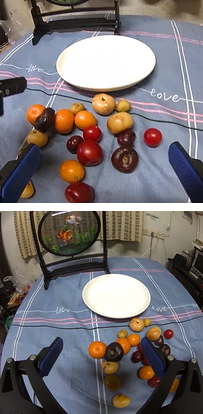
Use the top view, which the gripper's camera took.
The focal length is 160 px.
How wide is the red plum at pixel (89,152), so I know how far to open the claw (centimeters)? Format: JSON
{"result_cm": 4.0}
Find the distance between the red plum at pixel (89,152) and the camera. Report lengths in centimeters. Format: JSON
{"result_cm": 21.9}
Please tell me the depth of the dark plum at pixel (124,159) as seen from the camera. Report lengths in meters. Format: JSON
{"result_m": 0.222}
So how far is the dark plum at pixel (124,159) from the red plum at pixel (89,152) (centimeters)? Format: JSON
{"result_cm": 5.4}
